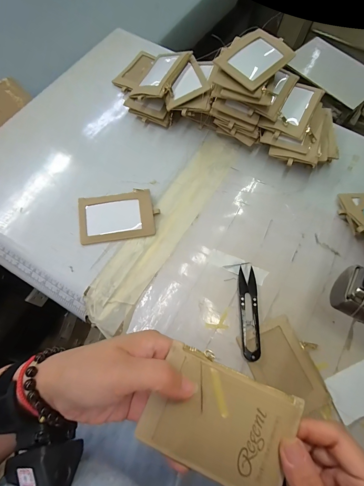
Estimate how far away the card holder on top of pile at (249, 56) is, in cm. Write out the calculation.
Opposite edges: (234, 79), (281, 38)
True size ≈ 9.1 cm
Apparent size = √((281 - 234)² + (79 - 38)²) = 62 px
Focal length ≈ 260 px
Distance = focal length · true size / apparent size = 260 · 9.1 / 62 = 38.2 cm
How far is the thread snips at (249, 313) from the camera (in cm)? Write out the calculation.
Opposite edges: (250, 265), (255, 361)
True size ≈ 12.9 cm
Apparent size = √((255 - 250)² + (361 - 265)²) = 96 px
Distance = focal length · true size / apparent size = 260 · 12.9 / 96 = 34.9 cm
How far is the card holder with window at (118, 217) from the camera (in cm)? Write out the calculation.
Opposite edges: (78, 225), (158, 213)
True size ≈ 12.2 cm
Apparent size = √((158 - 78)² + (225 - 213)²) = 81 px
Distance = focal length · true size / apparent size = 260 · 12.2 / 81 = 39.2 cm
